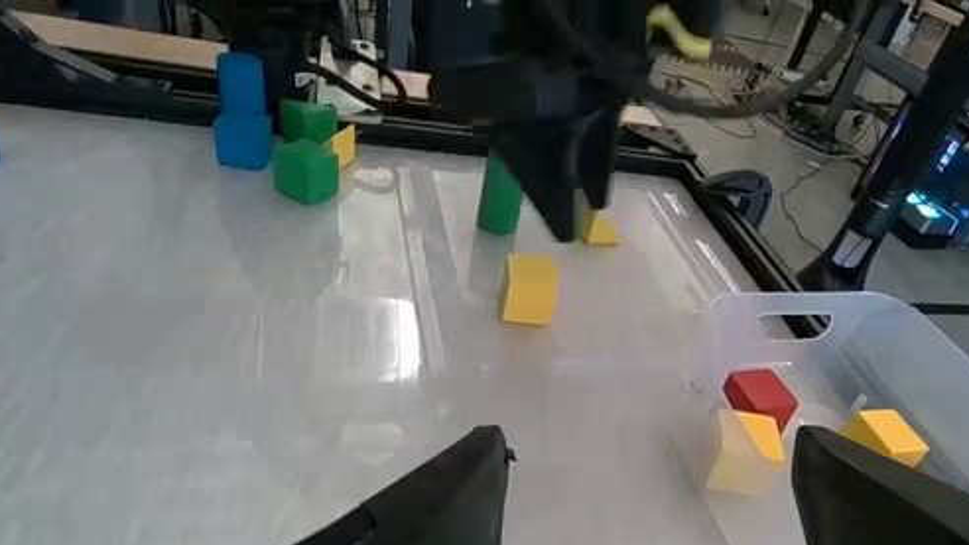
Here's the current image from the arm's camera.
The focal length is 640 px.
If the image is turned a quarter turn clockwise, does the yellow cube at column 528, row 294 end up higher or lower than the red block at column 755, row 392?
higher

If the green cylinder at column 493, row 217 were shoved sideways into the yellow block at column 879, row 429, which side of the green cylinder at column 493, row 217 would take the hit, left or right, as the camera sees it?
right

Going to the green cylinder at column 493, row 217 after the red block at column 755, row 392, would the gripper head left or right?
left

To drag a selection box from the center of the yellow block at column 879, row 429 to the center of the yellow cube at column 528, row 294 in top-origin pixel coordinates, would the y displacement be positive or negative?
negative

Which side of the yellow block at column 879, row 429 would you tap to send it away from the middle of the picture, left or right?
left

